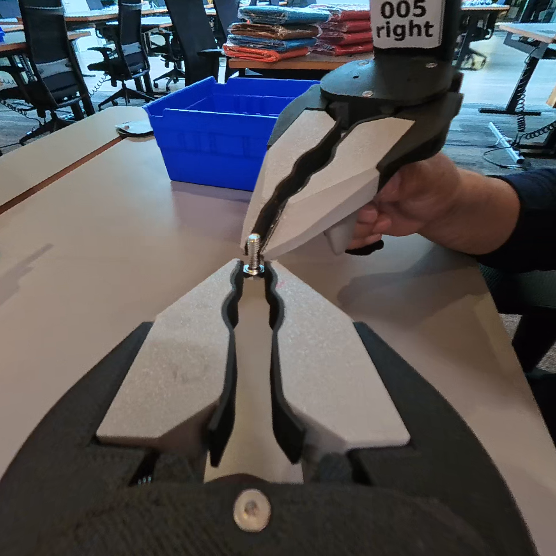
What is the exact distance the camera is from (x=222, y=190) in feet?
1.505

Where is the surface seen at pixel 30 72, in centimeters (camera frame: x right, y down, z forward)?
(-197.5, -163.4, 243.6)

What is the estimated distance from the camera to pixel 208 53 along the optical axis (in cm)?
188.4

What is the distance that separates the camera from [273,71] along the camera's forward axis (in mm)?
1708

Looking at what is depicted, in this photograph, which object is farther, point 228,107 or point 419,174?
point 228,107

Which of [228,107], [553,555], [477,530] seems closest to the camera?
[477,530]

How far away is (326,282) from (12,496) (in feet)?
0.917

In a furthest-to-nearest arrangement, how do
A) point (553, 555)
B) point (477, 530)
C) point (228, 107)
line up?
1. point (228, 107)
2. point (553, 555)
3. point (477, 530)

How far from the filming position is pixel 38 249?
1.118 feet

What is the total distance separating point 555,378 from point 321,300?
0.341m

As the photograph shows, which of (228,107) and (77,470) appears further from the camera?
(228,107)

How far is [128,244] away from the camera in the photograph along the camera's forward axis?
1.151 feet

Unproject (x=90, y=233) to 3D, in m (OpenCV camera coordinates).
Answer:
(-0.228, -0.054, 0.368)

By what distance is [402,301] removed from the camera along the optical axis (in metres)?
0.295

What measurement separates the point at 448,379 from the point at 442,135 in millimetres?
167

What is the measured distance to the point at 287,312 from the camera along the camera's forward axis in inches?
3.93

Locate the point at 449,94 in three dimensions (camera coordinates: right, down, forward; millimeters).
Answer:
(89, -95, 175)

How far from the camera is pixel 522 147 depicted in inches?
107.60

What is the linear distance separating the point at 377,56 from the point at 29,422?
0.328 meters

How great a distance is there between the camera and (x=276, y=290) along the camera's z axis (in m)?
0.111

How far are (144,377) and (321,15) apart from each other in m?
1.871

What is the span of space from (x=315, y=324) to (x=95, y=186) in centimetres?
49.3
